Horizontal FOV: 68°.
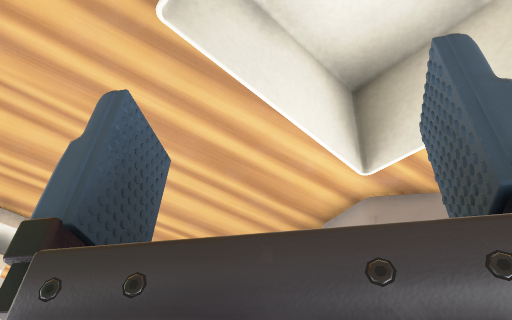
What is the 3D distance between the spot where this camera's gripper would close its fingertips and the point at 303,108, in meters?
0.155

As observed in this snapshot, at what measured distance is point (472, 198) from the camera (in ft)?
0.290

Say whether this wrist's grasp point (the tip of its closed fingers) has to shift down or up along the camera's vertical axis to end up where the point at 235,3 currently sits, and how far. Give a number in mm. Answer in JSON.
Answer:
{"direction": "up", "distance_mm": 100}

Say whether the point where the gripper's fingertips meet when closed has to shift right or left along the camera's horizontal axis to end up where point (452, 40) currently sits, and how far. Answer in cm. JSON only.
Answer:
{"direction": "right", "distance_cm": 4.6}

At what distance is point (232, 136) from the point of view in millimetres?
438

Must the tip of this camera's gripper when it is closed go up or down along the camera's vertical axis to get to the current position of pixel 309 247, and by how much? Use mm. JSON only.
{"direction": "down", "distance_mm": 33}

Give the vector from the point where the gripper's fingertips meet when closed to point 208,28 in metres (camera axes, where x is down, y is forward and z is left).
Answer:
(-0.066, 0.110, 0.038)

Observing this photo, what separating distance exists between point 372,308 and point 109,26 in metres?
0.353

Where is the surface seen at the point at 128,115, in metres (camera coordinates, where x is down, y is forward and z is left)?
(-0.015, 0.124, 0.042)

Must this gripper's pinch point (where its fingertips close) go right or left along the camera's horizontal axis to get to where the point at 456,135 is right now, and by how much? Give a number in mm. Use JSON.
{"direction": "right", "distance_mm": 43}

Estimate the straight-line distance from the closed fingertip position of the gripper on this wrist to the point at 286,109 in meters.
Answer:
0.134

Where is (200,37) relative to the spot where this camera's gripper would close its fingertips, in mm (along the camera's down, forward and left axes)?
(-57, 99, 41)

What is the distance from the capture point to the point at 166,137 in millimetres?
448

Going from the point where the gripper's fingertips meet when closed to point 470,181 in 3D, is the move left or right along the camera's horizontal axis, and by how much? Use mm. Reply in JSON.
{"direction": "right", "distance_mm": 43}

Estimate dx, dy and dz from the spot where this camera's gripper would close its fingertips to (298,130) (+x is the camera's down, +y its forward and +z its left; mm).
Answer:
(-16, 293, -40)

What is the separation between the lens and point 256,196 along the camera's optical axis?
524mm

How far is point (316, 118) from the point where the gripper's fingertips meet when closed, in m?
0.163

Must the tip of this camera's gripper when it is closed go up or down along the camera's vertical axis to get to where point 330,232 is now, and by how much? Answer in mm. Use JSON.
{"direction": "down", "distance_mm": 30}

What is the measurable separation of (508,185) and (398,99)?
0.259 m

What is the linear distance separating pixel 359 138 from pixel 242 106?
0.441 feet
